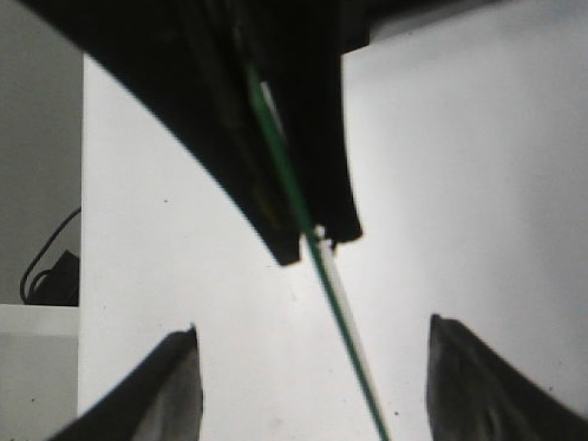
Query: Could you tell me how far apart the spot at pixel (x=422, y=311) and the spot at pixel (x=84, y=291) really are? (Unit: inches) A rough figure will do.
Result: ~7 in
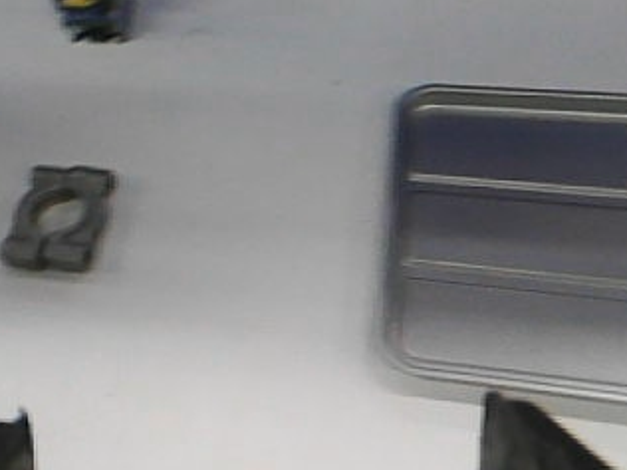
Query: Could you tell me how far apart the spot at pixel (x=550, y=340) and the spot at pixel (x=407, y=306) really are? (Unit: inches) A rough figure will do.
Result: ~2 in
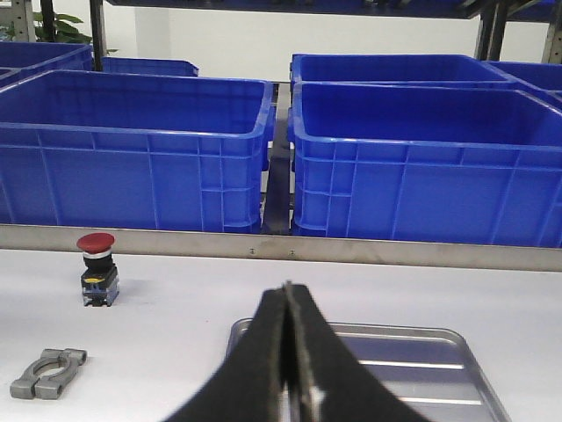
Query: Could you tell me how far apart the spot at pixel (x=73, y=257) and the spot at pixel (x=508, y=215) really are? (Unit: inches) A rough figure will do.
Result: ~23 in
